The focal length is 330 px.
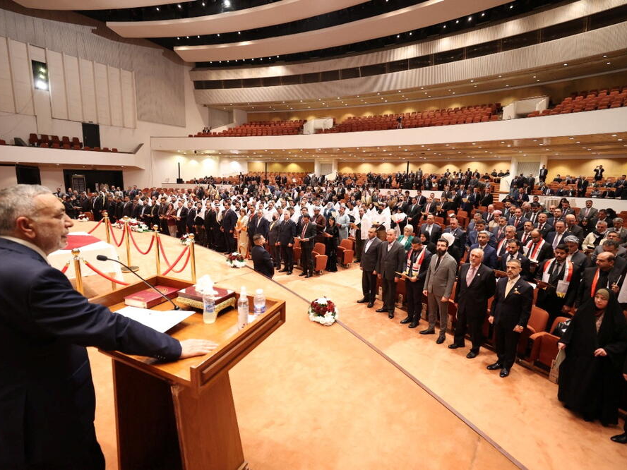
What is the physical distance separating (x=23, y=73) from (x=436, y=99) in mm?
23943

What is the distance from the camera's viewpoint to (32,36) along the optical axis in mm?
17752

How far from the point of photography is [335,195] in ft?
47.8

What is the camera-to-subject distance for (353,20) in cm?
1936

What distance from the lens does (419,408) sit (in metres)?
2.80

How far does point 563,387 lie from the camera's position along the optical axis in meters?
3.57

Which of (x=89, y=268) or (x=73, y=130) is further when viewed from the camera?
(x=73, y=130)

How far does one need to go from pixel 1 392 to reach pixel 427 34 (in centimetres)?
2387

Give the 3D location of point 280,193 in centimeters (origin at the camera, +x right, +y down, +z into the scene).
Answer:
(-160, -200, 1581)

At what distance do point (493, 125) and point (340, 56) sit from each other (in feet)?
41.6

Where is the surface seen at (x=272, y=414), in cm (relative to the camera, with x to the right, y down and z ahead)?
(-33, 145, 264)

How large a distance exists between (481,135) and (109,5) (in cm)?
2035

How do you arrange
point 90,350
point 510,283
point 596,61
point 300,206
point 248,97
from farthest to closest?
point 248,97
point 596,61
point 300,206
point 510,283
point 90,350

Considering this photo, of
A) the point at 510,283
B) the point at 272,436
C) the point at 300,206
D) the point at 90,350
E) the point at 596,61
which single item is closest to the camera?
the point at 272,436

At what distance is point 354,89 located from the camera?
21.8 meters

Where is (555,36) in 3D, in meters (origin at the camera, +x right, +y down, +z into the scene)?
(11.26, -9.27, 15.29)

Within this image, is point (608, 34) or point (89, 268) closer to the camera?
point (89, 268)

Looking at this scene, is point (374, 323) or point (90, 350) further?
point (374, 323)

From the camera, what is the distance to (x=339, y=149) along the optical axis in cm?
1987

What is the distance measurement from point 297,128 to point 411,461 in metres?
22.1

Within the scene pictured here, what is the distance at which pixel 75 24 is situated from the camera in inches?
763

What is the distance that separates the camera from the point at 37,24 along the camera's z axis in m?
17.9

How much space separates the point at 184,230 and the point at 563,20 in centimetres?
1858
